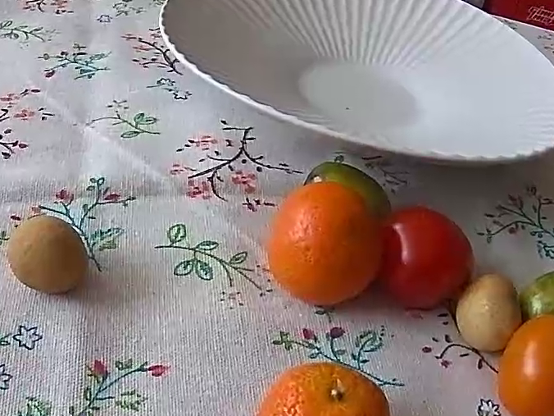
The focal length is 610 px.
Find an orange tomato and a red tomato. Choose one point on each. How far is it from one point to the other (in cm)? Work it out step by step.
Orange tomato: at (543, 372), depth ≈ 17.8 cm
Red tomato: at (425, 249), depth ≈ 20.5 cm
Offset across the image ≈ 5.2 cm
Depth offset = 20.5 - 17.8 = 2.7 cm
Straight-line distance = sqrt(offset across the image^2 + depth offset^2) = sqrt(5.2^2 + 2.7^2) = 5.9 cm
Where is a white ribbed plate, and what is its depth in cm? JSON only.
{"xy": [356, 57], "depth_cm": 33.2}
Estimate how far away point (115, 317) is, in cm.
20.3
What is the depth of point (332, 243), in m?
0.20
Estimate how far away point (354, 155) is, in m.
0.28
